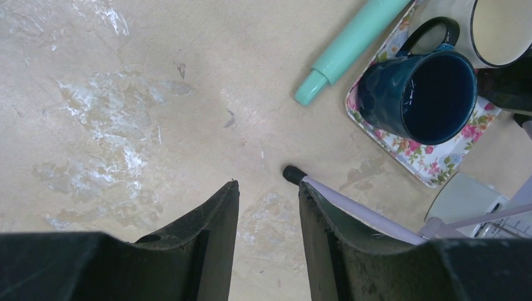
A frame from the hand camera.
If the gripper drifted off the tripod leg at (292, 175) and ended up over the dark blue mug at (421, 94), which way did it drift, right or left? right
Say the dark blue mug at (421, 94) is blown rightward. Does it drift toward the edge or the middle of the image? the edge
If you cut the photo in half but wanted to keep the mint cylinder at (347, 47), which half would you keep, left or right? right
